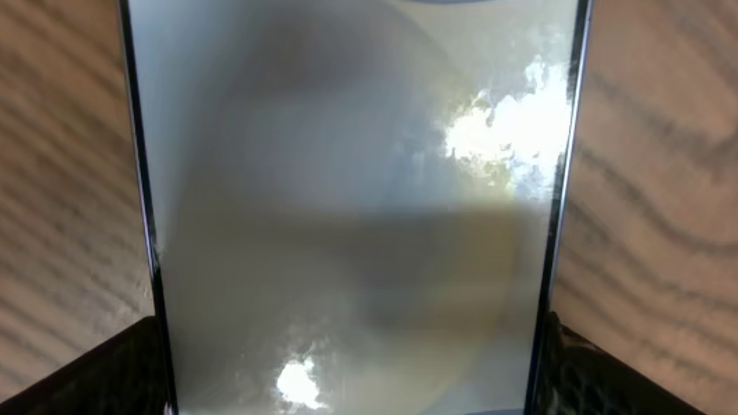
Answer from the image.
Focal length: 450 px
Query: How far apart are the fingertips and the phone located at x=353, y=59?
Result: It measures 5.8 cm.
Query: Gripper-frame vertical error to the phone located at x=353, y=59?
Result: Move the gripper 5.8 cm up.
